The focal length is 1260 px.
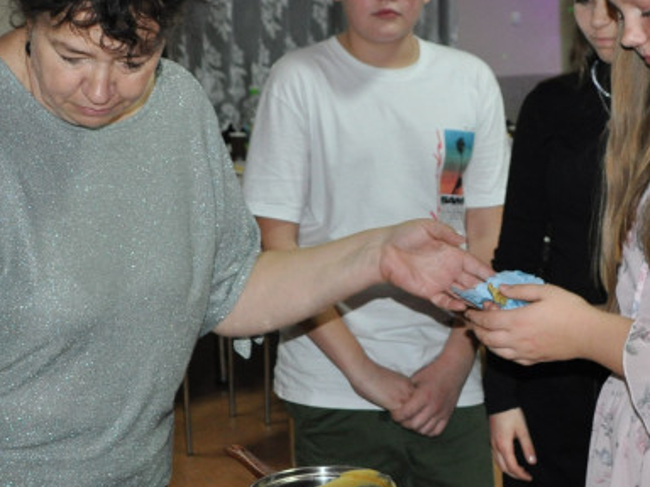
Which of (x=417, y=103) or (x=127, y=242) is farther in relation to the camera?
(x=417, y=103)

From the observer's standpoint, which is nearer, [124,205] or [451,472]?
[124,205]

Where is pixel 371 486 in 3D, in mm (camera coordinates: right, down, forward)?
(55, 284, 1478)

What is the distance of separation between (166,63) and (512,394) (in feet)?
2.79

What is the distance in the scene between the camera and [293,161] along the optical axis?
232cm

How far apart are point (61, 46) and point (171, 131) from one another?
263 millimetres

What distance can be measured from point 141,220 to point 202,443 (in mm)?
3114

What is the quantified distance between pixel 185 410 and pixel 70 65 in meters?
3.20

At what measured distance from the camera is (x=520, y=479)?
7.04ft

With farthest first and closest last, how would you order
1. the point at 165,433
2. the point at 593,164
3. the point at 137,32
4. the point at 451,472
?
the point at 451,472, the point at 593,164, the point at 165,433, the point at 137,32

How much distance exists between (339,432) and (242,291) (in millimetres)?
710

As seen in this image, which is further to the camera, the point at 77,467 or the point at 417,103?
the point at 417,103

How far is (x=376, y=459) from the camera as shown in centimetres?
237

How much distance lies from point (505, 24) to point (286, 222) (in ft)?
20.5

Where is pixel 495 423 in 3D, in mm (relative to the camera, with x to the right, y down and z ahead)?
(288, 305, 2119)

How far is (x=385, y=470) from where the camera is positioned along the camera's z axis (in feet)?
7.77

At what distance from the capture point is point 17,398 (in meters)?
1.48

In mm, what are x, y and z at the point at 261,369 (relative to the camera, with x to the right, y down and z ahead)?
(-260, 529, 5359)

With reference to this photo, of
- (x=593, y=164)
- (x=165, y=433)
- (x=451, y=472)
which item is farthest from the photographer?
(x=451, y=472)

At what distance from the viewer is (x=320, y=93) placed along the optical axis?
7.59 feet

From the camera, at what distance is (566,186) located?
208 cm

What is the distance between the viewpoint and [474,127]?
2419 millimetres

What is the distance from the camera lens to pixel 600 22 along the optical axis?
1962mm
